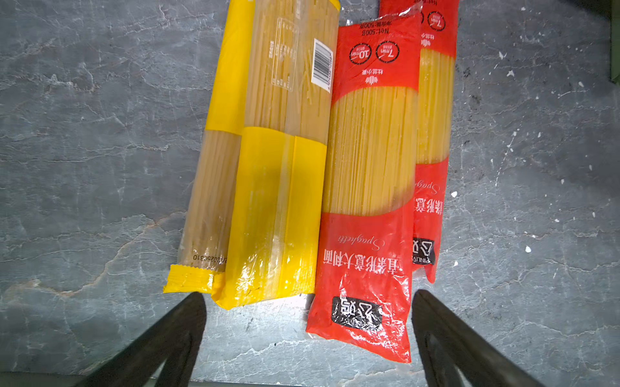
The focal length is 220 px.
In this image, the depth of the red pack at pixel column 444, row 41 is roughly 0.223 meters.
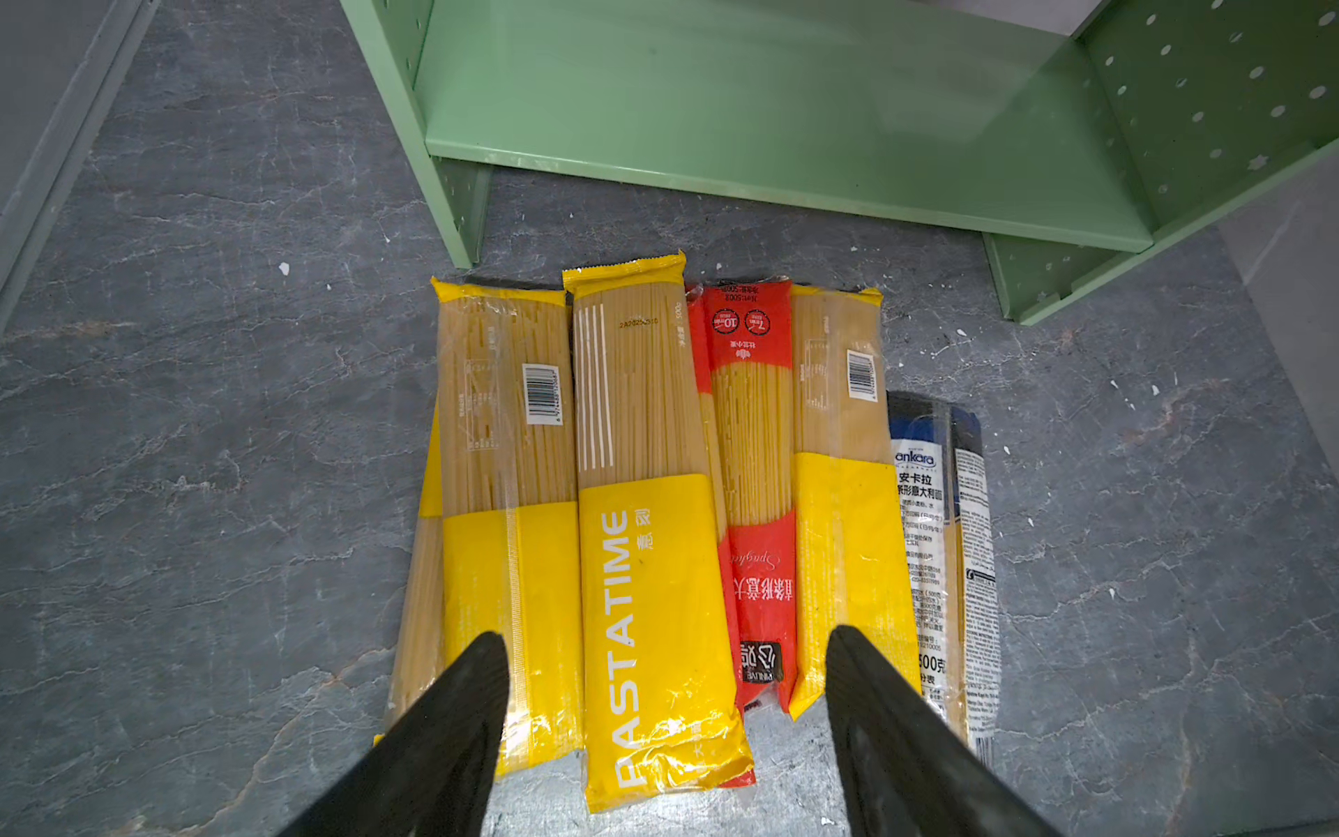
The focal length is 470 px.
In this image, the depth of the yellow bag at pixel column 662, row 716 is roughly 0.244 meters.
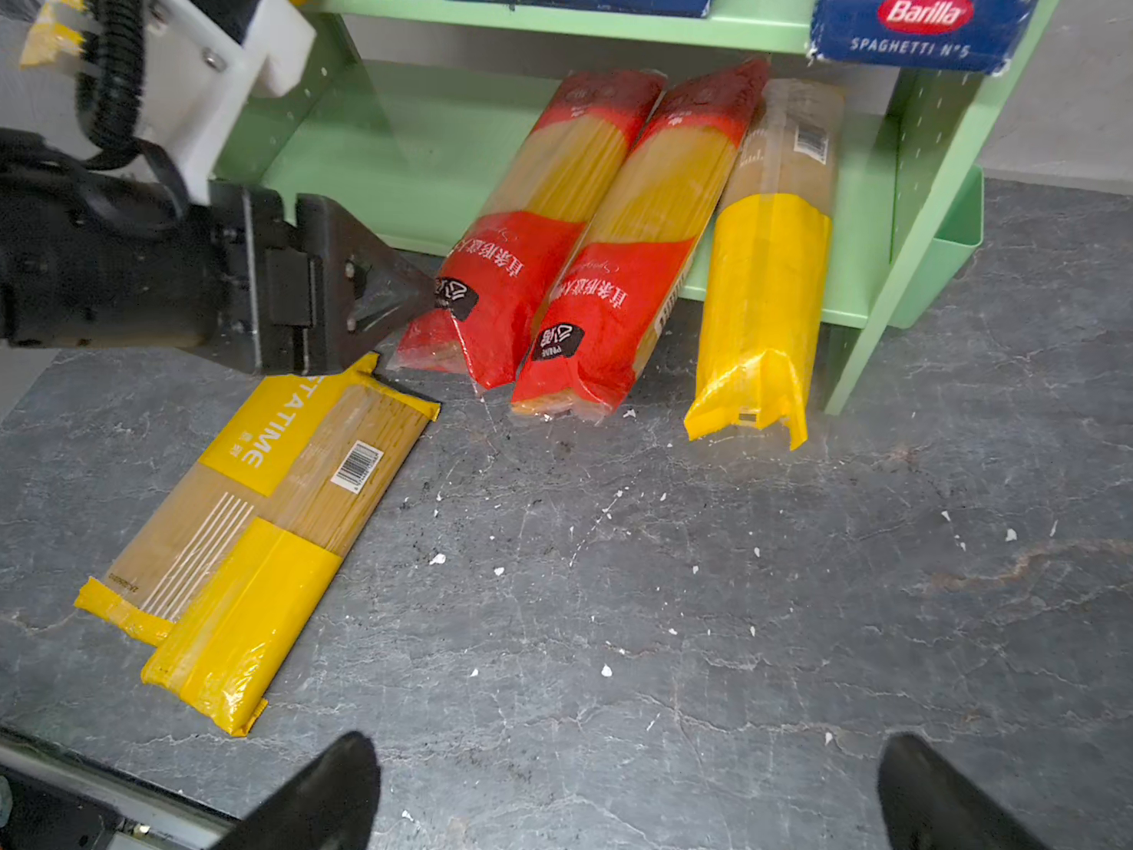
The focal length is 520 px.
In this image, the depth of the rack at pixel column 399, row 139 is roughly 0.427 meters.
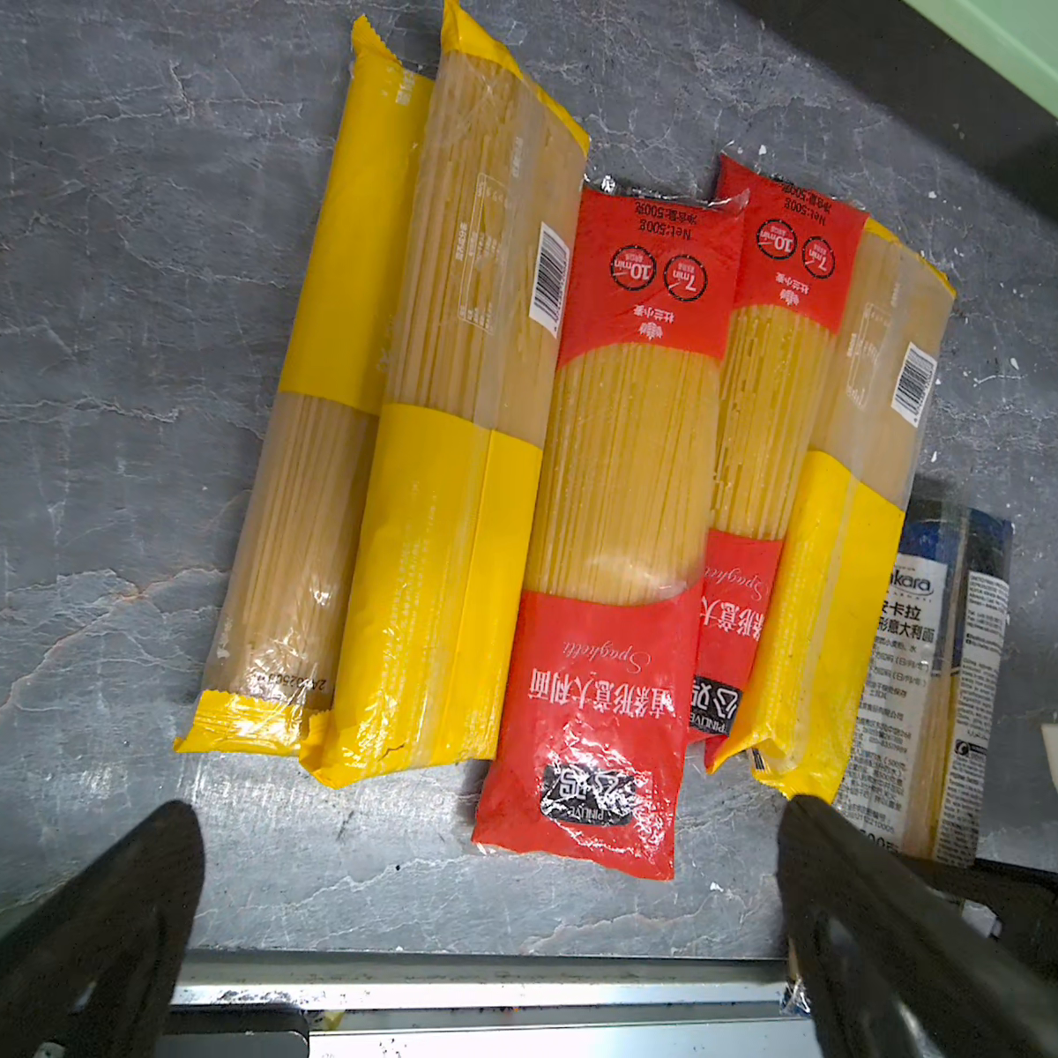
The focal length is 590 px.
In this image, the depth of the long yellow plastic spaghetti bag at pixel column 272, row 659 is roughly 0.212 meters.
